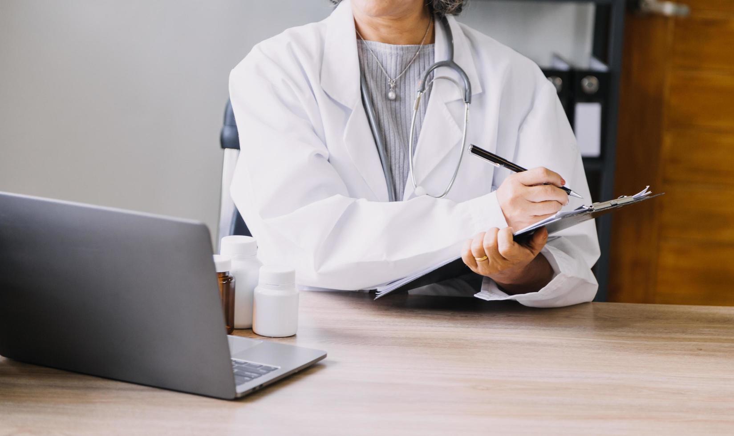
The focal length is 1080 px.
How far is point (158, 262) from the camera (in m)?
0.870
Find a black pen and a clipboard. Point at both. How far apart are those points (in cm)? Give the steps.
Black pen: pixel (507, 164), depth ≈ 116.9 cm
Clipboard: pixel (520, 237), depth ≈ 112.8 cm
Offset across the image ≈ 7.9 cm
Depth offset = 116.9 - 112.8 = 4.1 cm
Straight-line distance = sqrt(offset across the image^2 + depth offset^2) = sqrt(7.9^2 + 4.1^2) = 8.9 cm
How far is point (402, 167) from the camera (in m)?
1.400
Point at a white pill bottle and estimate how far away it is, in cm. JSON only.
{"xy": [242, 275], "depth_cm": 105.0}
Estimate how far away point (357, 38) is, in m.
1.453
